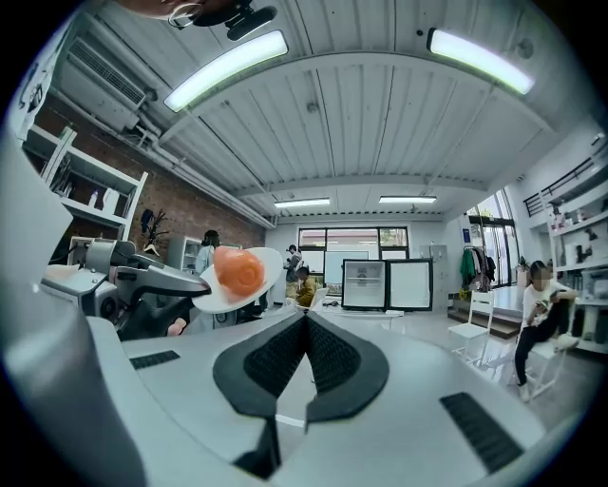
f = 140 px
Locate the fridge with one point.

(385, 284)

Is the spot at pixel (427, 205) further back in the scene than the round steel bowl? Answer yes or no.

can't see any round steel bowl

Which one is more in the foreground, the spot at pixel (386, 265) or the brick wall @ (191, 214)?

spot at pixel (386, 265)

depth of the spot at pixel (250, 242)
Give it in feet. Roughly is fine. Leave out the unit.

13

